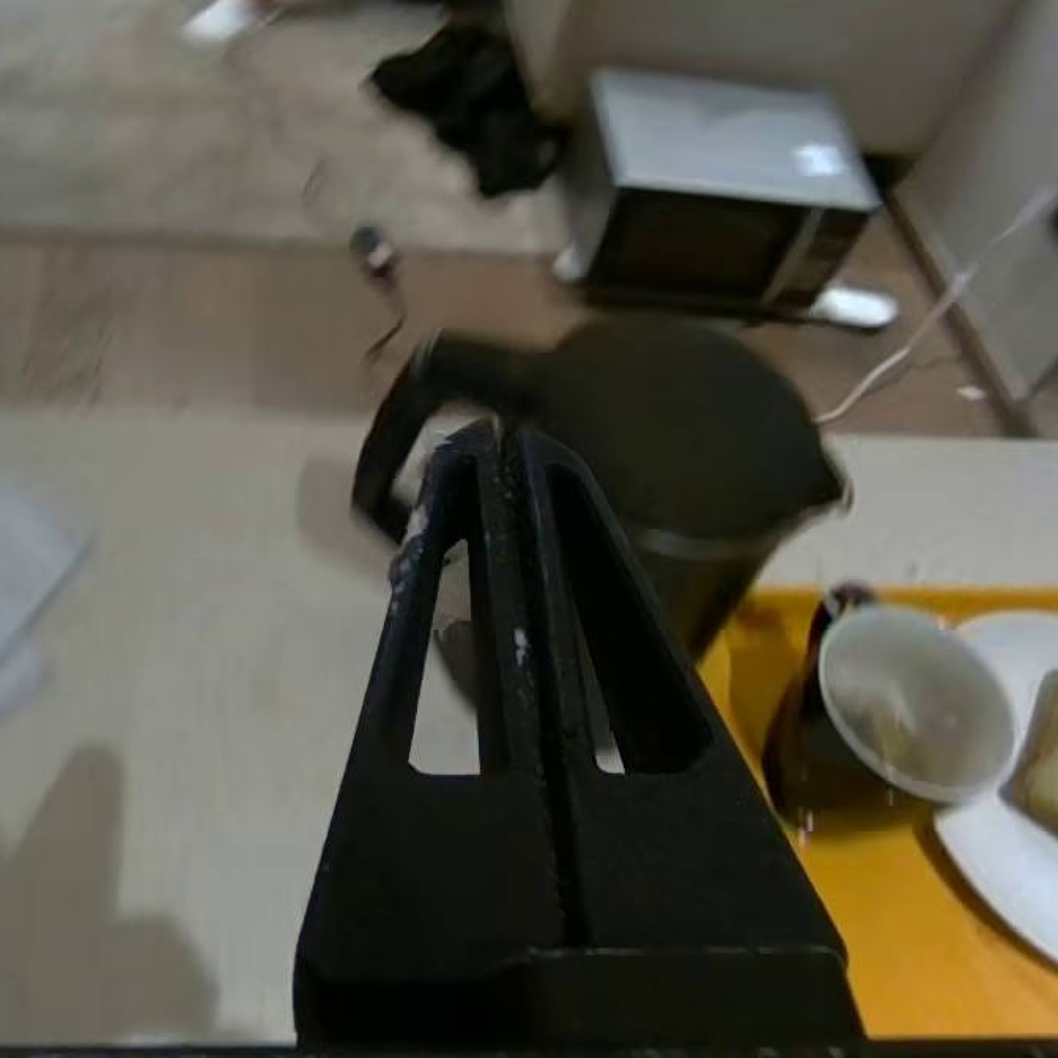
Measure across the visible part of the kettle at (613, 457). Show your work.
Physical size ≈ 16.6 cm
Endpoints: (399, 374), (797, 529)
Size in the image = √((797 - 399)² + (529 - 374)²) = 427 px
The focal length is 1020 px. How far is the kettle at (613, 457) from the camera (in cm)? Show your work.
Depth = focal length × physical size / size in the image = 1020 × 16.6 / 427 = 39.7 cm
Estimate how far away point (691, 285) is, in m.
1.893
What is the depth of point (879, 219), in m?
2.159
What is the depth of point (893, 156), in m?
2.103
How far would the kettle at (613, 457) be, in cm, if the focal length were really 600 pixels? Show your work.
Depth = focal length × physical size / size in the image = 600 × 16.6 / 427 = 23.3 cm
